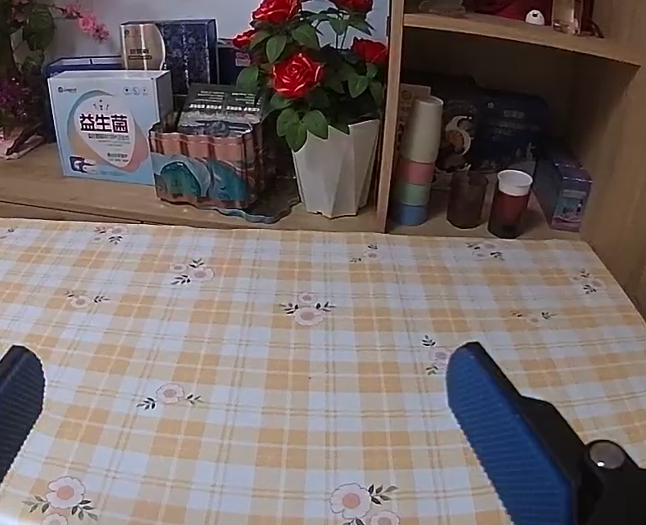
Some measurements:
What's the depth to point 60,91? about 36.4 inches
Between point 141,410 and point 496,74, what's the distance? about 37.7 inches
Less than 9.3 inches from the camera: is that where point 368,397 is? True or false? false
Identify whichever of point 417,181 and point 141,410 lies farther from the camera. point 417,181
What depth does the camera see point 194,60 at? about 38.3 inches
